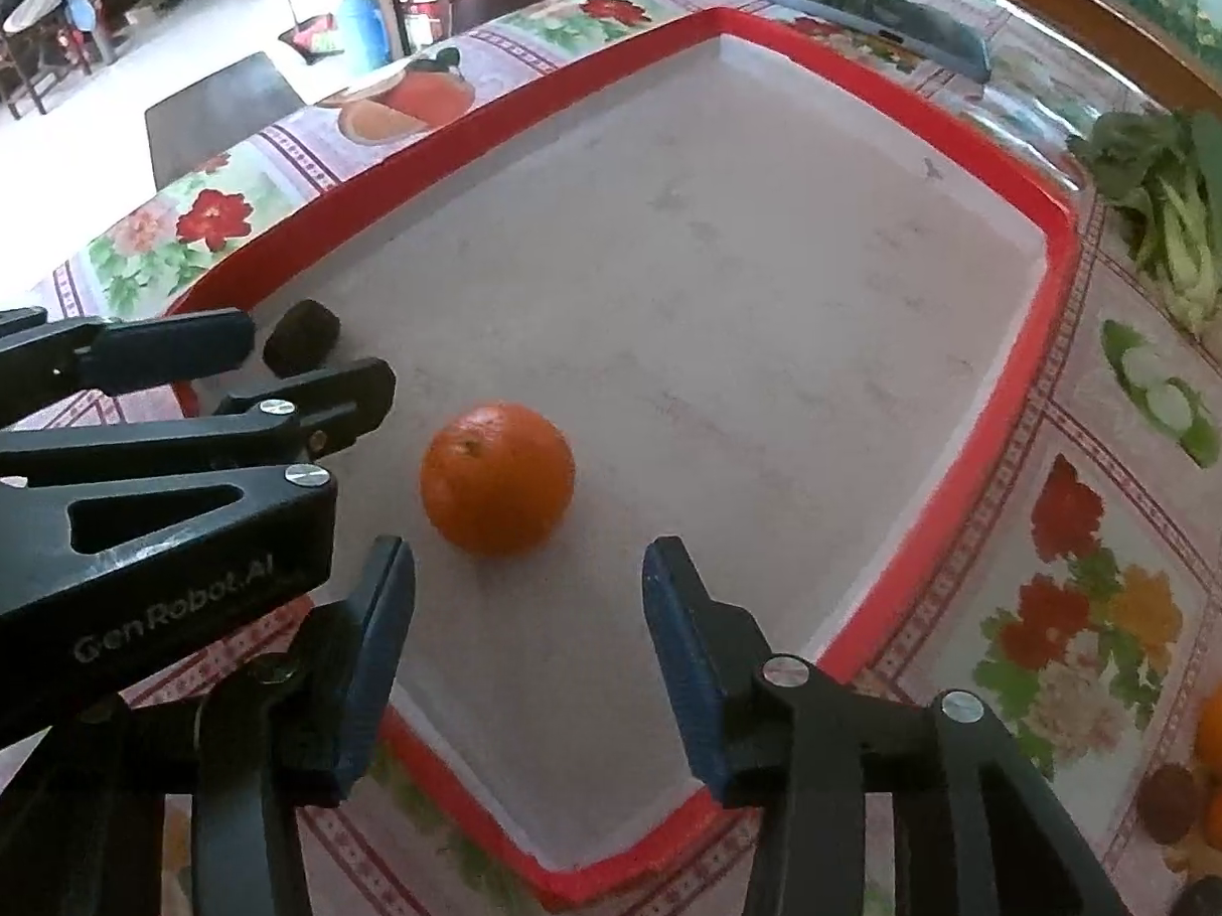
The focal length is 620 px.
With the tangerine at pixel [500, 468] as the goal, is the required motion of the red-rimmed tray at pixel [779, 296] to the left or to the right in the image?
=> left
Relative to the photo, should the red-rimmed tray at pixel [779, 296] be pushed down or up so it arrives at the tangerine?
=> down
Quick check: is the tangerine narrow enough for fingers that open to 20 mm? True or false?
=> false
